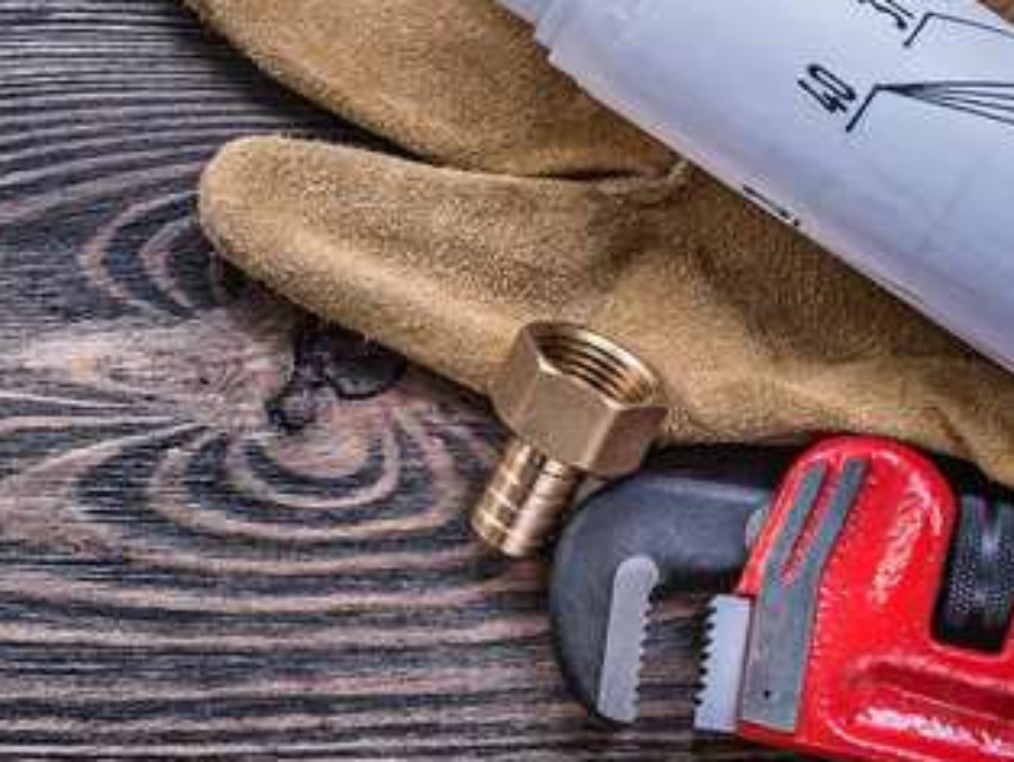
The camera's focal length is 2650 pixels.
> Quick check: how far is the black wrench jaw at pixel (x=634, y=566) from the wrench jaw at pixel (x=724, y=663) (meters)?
0.022
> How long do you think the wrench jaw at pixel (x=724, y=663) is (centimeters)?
2.2
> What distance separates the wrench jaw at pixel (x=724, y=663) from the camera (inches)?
17.1
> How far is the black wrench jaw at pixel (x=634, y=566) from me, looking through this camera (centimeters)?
43.6
